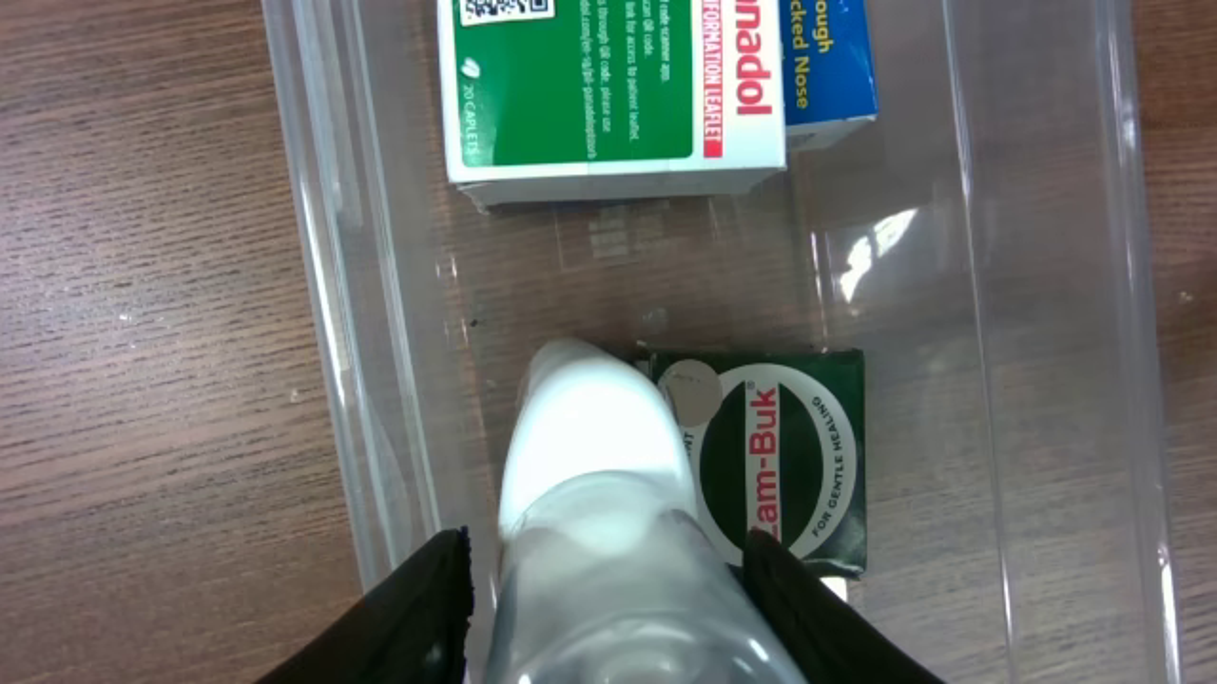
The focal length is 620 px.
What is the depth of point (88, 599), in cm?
17.7
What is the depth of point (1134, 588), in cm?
22.4
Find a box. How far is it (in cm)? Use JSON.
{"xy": [615, 94], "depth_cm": 8.9}
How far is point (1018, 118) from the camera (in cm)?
20.9
